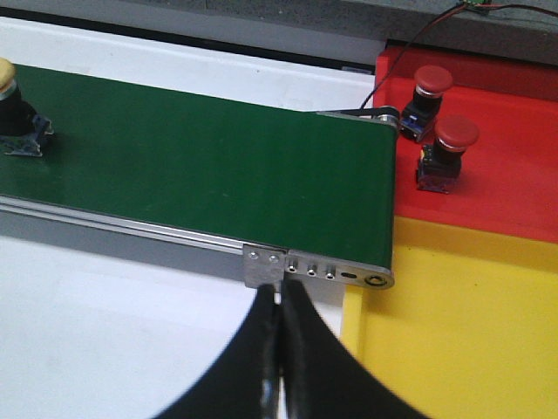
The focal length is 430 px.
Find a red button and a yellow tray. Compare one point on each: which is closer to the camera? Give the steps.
Red button: pixel (434, 78), depth ≈ 42.9 cm
Yellow tray: pixel (459, 338), depth ≈ 35.3 cm
Depths: 35.3 < 42.9
Closer: yellow tray
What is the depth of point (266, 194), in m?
0.347
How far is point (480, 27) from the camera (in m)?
0.471
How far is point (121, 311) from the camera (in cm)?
35.8
